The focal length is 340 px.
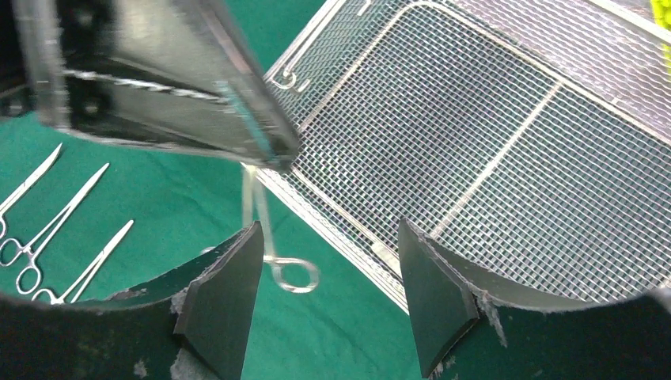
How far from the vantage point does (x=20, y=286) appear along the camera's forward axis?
0.360m

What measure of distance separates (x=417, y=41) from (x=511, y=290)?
29.7 cm

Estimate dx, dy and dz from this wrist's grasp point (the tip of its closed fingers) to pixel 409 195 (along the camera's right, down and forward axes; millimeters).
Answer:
(68, -13, 150)

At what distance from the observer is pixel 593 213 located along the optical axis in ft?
0.890

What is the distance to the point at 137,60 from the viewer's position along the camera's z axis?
0.375 feet

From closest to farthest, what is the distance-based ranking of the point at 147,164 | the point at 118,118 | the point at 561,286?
the point at 118,118, the point at 561,286, the point at 147,164

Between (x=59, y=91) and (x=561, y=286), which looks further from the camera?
(x=561, y=286)

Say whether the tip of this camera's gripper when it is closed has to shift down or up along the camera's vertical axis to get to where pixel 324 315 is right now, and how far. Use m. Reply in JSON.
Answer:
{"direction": "down", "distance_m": 0.091}

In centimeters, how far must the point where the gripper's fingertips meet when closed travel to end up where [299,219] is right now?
17.0

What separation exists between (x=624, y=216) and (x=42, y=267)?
1.806ft

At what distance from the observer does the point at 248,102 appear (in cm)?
12.2

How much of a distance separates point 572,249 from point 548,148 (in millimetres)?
85

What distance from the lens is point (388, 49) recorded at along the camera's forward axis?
32.6cm

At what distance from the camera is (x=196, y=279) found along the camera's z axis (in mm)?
85

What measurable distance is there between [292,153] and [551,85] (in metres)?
0.269

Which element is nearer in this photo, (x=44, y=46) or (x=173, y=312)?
(x=173, y=312)

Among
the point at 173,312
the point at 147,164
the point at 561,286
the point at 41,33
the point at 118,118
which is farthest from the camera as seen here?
the point at 147,164

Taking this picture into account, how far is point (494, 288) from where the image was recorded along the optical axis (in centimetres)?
7.7

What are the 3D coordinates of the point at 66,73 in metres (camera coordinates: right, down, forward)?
(-0.083, -0.037, 0.105)

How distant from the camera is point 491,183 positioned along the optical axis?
29.0 cm

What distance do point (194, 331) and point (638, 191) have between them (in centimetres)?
33.4

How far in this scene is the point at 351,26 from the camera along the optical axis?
0.301 meters

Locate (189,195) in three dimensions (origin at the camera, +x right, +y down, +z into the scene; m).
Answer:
(-0.144, 0.005, 0.341)

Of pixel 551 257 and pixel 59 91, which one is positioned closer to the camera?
pixel 59 91

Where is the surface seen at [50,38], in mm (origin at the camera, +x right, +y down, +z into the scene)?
(-81, -44, 97)

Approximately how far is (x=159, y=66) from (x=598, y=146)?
0.323 meters

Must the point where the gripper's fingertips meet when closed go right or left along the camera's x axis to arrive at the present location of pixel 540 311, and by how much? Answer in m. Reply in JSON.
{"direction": "right", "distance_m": 0.030}
